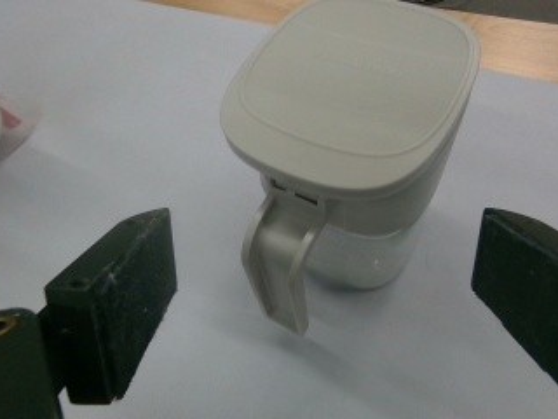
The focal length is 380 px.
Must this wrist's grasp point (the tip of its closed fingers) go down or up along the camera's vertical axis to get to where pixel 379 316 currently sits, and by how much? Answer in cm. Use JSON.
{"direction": "down", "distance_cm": 4.9}

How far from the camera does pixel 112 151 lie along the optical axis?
11.22 inches

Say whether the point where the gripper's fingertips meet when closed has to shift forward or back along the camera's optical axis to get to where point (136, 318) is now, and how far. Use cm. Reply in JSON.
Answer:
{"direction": "back", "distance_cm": 3.4}

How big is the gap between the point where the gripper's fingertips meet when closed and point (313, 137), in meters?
0.029

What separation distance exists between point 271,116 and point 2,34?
41.8 centimetres

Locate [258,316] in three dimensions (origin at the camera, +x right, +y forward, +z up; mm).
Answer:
(-10, 204, -57)

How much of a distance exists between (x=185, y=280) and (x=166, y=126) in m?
0.127

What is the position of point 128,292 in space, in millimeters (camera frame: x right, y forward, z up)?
(-29, 75, -16)

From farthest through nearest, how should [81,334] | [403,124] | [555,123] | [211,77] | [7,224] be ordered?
1. [211,77]
2. [7,224]
3. [555,123]
4. [403,124]
5. [81,334]

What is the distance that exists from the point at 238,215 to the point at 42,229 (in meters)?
0.134

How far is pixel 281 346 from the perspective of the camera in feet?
0.637

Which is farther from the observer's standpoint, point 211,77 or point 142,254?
point 211,77

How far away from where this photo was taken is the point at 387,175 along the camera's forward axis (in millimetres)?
103

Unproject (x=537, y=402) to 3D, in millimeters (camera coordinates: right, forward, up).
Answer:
(115, 163, -86)

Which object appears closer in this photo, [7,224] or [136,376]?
[136,376]

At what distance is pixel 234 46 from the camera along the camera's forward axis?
325mm

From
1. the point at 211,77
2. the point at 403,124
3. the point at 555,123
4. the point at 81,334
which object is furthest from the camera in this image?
the point at 211,77

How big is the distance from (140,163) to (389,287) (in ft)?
0.623

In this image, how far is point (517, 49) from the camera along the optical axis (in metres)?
0.304

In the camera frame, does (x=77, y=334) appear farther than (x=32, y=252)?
No

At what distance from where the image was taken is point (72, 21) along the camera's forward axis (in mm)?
388

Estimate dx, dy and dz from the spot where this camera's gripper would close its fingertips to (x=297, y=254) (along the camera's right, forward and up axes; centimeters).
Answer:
(-0.7, 1.7, -0.9)

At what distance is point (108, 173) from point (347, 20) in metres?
0.203

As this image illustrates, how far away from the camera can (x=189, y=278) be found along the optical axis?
0.729 ft

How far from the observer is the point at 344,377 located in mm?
182

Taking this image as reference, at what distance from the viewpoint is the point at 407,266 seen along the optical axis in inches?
8.04

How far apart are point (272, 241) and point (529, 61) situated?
29.1 cm
